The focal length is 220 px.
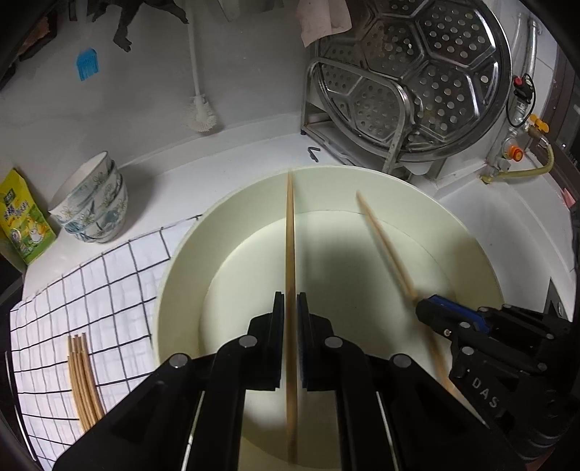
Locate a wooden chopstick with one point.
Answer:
(291, 232)

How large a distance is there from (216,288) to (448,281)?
246 mm

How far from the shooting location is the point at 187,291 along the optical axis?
6.21 inches

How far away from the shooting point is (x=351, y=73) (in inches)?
9.32

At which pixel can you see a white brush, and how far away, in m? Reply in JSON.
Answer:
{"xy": [199, 109], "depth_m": 0.278}

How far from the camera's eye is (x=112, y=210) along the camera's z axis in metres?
0.21

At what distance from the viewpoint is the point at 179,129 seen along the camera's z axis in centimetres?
29.8

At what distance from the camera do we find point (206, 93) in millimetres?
274

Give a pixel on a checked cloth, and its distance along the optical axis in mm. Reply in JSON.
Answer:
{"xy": [109, 290], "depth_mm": 198}

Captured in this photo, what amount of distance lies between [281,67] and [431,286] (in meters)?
0.39

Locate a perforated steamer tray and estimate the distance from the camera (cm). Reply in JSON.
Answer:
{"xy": [417, 80], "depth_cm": 17.3}

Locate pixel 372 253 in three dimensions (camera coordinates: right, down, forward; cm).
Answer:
(8.6, 1.0, 21.9)

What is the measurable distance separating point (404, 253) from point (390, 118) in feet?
0.56

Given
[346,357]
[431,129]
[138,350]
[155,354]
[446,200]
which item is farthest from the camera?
[446,200]

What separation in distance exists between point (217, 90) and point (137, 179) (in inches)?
7.95

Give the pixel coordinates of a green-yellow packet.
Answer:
(24, 221)

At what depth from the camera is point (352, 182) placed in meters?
0.22

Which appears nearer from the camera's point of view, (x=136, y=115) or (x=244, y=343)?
(x=244, y=343)

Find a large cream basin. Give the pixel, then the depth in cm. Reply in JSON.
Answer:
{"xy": [181, 275], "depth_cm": 15.0}

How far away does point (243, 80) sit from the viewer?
286 mm

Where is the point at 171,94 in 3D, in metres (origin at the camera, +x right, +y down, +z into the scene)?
(-0.180, -0.225, 0.246)

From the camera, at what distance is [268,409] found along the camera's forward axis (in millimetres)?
136

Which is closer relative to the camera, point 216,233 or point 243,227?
point 216,233
